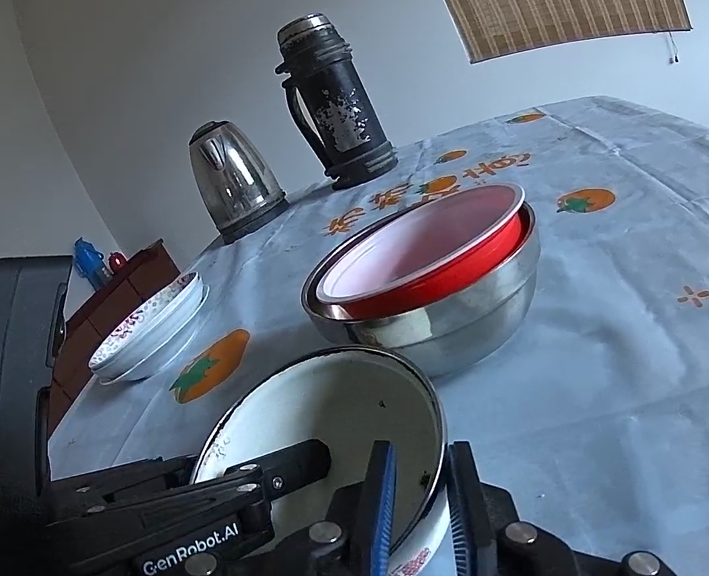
Work out how far the steel bowl @ [463, 311] is from the camera's viewpoint. Measure in centimeters. Roughly is fine.
Answer: around 16 centimetres
Find the distance between the point at [153, 561] and the camera. Measure in centimeters. Roughly is fine.
Answer: around 8 centimetres
farther from camera: the point at [698, 272] or the point at [172, 324]?
Answer: the point at [172, 324]
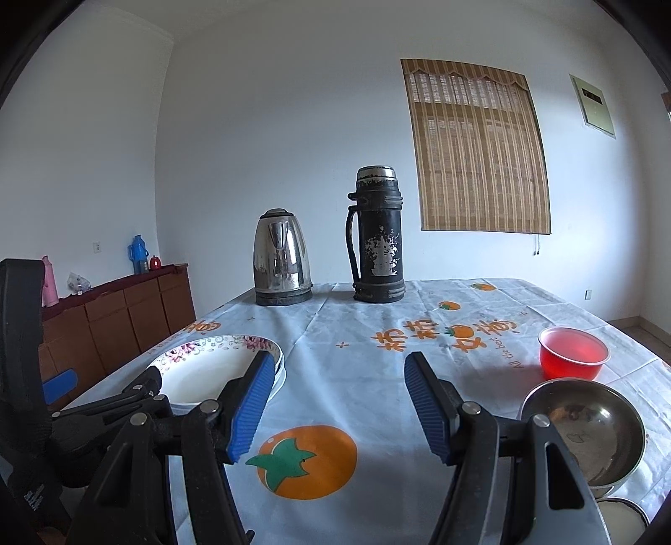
Work out how far the point at [149, 132] is from the camera's viewpoint. Measure in centimeters. Roughly is fine.
Answer: around 187 centimetres
Find the distance between the point at [264, 367] and the camera. Measure in centimeters. Roughly is fine.
Answer: around 11 centimetres
farther from camera: the point at [325, 154] or the point at [246, 278]?
Answer: the point at [246, 278]
